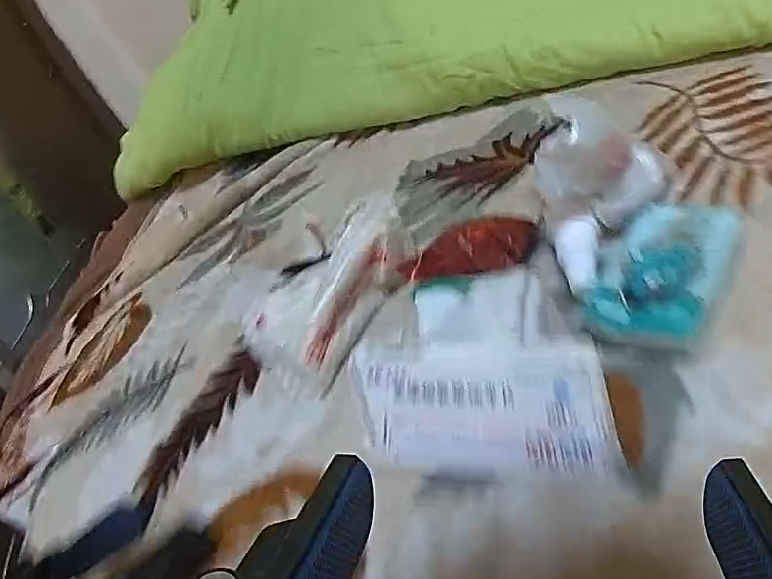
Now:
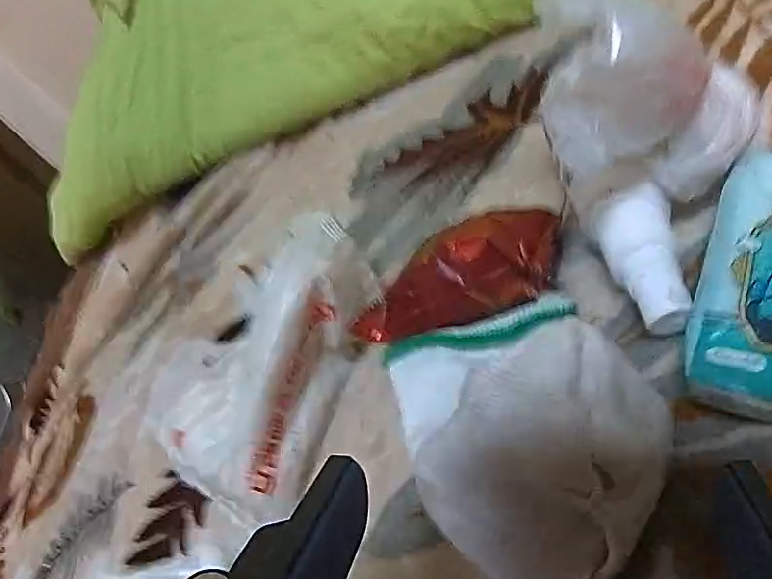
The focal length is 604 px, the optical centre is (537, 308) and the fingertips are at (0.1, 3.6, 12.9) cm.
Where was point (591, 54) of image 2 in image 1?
[563, 135]
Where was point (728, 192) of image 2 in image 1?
[633, 224]
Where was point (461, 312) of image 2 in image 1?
[466, 269]
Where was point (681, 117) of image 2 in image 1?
[611, 179]
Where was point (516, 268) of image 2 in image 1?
[505, 249]
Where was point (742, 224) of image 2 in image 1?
[634, 241]
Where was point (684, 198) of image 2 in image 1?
[609, 225]
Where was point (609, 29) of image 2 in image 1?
[571, 126]
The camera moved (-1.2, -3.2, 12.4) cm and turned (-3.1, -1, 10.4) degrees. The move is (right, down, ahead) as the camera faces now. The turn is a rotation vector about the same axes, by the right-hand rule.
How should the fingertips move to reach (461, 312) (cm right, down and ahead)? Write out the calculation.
Same point in image 1: (466, 269)
Lens distortion: small
Corrected for the turn = (466, 269) rotated by (3.1, 1, -10.4) degrees = (467, 249)
Disparity in y = 249 - 312 = -63 px
Pixels from centre = 249 - 308 = -59 px
Depth = (focal length · move down - pixels from centre · move ahead) / disparity = (604 · (-3.2) - (-59) · 12.4) / (-63) = (-1932.8 - (-731.6)) / (-63) = -1201.2 / (-63) = 19.1 cm
Right of the camera = (x - centre x) · depth / focal length = (461 - 537) · 19.1 / 604 = -2.4 cm
Down from the camera = (y - centre y) · depth / focal length = (312 - 308) · 19.1 / 604 = 0.1 cm
From the fingertips = (right, down, depth) - fingertips = (-2.4, 0.1, 19.1) - (0.1, 3.6, 12.9) = (-2.5, -3.5, 6.2) cm
Would the fingertips close on that exact spot? no
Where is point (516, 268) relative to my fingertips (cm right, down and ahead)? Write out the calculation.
Same point in image 1: (505, 249)
Lens distortion: small
Corrected for the turn = (505, 249) rotated by (3.1, 1, -10.4) degrees = (502, 222)
Disparity in y = 222 - 268 = -46 px
Pixels from centre = 222 - 308 = -86 px
Depth = (focal length · move down - pixels from centre · move ahead) / disparity = (604 · (-3.2) - (-86) · 12.4) / (-46) = (-1932.8 - (-1066.4)) / (-46) = -866.4 / (-46) = 18.8 cm
Right of the camera = (x - centre x) · depth / focal length = (516 - 537) · 18.8 / 604 = -0.7 cm
Down from the camera = (y - centre y) · depth / focal length = (268 - 308) · 18.8 / 604 = -1.2 cm
From the fingertips = (right, down, depth) - fingertips = (-0.7, -1.2, 18.8) - (0.1, 3.6, 12.9) = (-0.8, -4.8, 5.9) cm
Would the fingertips close on that exact spot? no
